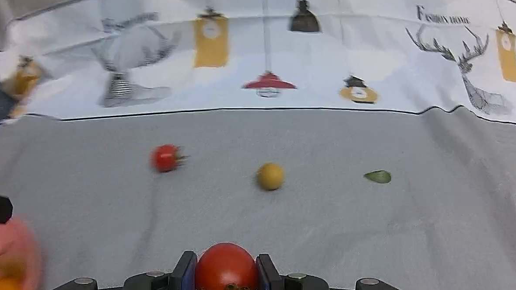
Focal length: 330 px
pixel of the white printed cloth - x=274, y=57
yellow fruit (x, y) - x=270, y=176
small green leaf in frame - Yes
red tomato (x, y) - x=227, y=272
